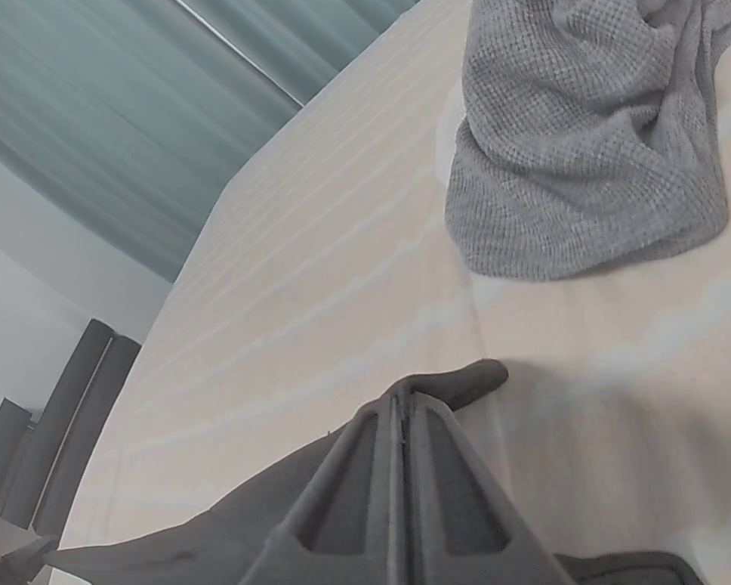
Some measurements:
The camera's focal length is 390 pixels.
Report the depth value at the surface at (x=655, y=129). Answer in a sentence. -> From the viewpoint of this photo, the surface at (x=655, y=129) is 0.125 m away.
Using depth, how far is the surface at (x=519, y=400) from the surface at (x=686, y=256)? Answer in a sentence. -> distance from the surface at (x=519, y=400) to the surface at (x=686, y=256) is roughly 0.098 m
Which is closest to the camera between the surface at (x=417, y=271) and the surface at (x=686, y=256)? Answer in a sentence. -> Between the surface at (x=417, y=271) and the surface at (x=686, y=256), the one more in the foreground is the surface at (x=686, y=256).
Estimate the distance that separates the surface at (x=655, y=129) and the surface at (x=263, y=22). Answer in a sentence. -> The 3D distance between the surface at (x=655, y=129) and the surface at (x=263, y=22) comes to 1.451 m.
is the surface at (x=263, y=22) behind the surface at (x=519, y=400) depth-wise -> Yes.
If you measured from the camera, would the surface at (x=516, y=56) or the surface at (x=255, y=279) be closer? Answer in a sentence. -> Between the surface at (x=516, y=56) and the surface at (x=255, y=279), the lens is nearest to the surface at (x=516, y=56).
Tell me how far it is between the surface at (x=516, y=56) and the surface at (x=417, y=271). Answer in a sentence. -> As the crow flies, the surface at (x=516, y=56) to the surface at (x=417, y=271) is 0.164 m.
